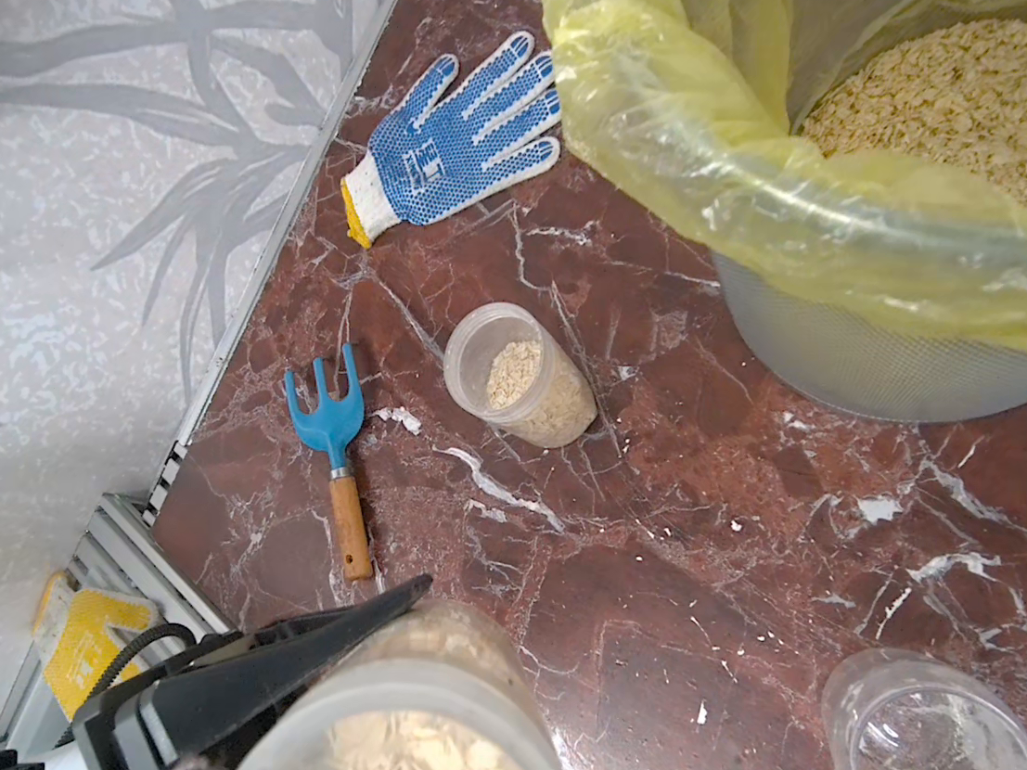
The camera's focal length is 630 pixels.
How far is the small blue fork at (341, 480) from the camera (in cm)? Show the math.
Actual size ≈ 18.4 cm
Edge pixels: (317, 359), (361, 579)
Size in pixels = √((361 - 317)² + (579 - 359)²) = 224 px
Depth = focal length · actual size / size in pixels = 630 · 18.4 / 224 = 51.8 cm
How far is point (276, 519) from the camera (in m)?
0.578
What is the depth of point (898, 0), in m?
0.344
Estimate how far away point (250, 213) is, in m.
0.683
